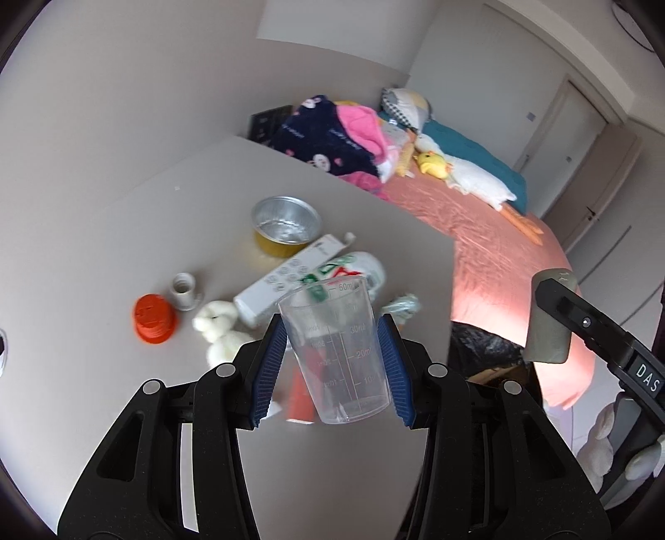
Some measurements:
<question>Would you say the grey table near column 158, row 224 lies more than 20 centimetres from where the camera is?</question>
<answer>Yes</answer>
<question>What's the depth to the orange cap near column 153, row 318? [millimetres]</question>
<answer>The distance between the lens and the orange cap near column 153, row 318 is 172 millimetres.</answer>
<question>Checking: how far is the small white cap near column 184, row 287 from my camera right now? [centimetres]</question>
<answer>From the lens, the small white cap near column 184, row 287 is about 21.6 centimetres away.</answer>
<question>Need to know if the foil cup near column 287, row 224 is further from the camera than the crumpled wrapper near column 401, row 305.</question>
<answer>Yes</answer>
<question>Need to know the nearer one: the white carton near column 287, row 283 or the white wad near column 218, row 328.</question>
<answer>The white carton near column 287, row 283 and the white wad near column 218, row 328 differ in depth, and the closer of them is the white wad.</answer>
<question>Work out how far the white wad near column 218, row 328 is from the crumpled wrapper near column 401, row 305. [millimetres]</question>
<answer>The distance of the white wad near column 218, row 328 from the crumpled wrapper near column 401, row 305 is about 179 millimetres.</answer>
